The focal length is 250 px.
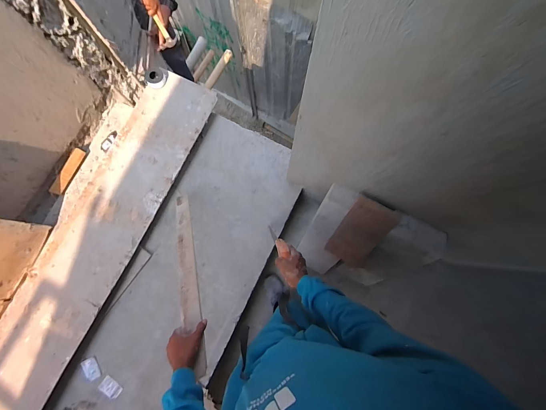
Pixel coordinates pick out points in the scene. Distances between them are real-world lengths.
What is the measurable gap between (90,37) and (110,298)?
106.3 centimetres

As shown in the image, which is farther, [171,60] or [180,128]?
[171,60]

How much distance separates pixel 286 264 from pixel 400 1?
0.53 metres

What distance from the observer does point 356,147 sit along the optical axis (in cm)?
64.1

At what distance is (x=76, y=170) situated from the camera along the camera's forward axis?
1.15m

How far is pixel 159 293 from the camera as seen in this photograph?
110.5cm

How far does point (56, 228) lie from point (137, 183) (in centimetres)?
39.9

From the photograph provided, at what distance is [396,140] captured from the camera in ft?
1.75

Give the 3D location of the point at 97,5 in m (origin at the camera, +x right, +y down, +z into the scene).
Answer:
(-0.698, -0.794, 0.985)

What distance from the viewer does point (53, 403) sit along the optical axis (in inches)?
38.64

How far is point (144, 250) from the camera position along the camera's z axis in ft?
3.64

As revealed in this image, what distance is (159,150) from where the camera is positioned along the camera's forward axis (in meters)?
1.12

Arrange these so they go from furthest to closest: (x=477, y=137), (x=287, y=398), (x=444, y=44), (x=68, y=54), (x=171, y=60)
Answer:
1. (x=171, y=60)
2. (x=68, y=54)
3. (x=477, y=137)
4. (x=444, y=44)
5. (x=287, y=398)

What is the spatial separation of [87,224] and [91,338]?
493 mm

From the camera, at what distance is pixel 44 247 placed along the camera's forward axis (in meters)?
1.07

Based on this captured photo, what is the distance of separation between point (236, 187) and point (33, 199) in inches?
35.26

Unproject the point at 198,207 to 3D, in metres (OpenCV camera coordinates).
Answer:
(-0.352, 0.012, 1.164)

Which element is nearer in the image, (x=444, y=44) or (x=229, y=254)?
(x=444, y=44)

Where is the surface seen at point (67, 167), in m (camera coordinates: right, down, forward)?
(-0.940, -0.171, 1.131)

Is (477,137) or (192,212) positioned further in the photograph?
(192,212)

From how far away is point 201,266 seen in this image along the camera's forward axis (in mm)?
1113

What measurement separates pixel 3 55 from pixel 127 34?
551 millimetres

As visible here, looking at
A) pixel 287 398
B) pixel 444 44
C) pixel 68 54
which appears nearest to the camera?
pixel 287 398
